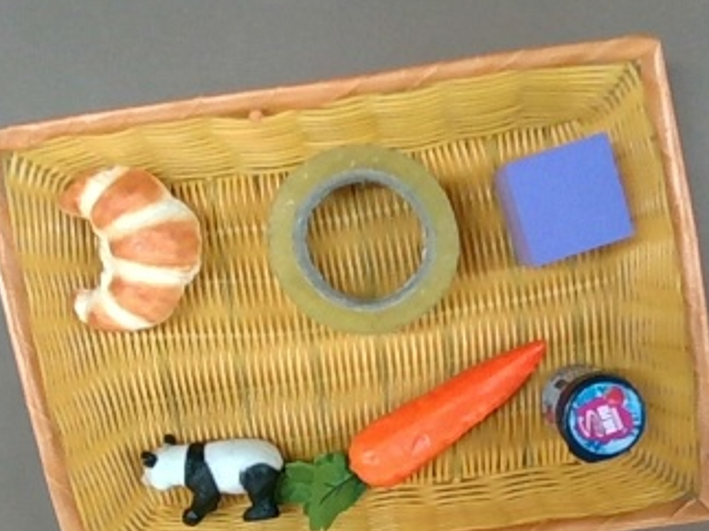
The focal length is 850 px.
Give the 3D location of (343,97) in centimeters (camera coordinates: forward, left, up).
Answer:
(50.4, 0.5, 9.5)

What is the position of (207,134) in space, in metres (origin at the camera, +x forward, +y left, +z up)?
(0.526, 0.087, 0.076)

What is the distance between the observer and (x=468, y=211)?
0.55 m

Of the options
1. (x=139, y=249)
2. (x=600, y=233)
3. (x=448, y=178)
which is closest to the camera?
(x=600, y=233)

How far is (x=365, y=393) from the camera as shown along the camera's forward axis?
0.56m

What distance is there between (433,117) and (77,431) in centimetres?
29.2

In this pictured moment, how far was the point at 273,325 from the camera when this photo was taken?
56.0 centimetres

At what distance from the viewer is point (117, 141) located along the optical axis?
0.52 meters

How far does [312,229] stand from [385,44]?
0.12m

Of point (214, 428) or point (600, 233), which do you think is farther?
point (214, 428)

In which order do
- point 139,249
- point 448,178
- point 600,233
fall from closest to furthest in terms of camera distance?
point 600,233 → point 139,249 → point 448,178

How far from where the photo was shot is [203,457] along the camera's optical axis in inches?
21.05

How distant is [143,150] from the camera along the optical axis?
1.741 feet

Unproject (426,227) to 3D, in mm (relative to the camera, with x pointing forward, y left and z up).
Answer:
(504, -43, 22)

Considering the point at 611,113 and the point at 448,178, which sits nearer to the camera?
the point at 611,113

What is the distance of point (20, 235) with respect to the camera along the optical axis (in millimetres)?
520

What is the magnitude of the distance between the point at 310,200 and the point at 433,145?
0.308 ft

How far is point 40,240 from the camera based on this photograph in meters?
0.53

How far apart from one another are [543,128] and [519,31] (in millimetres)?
64

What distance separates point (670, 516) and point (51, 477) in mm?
370

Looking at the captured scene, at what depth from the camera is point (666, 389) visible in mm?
510

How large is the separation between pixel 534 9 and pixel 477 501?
31.4 centimetres

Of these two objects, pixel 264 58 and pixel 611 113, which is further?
pixel 264 58
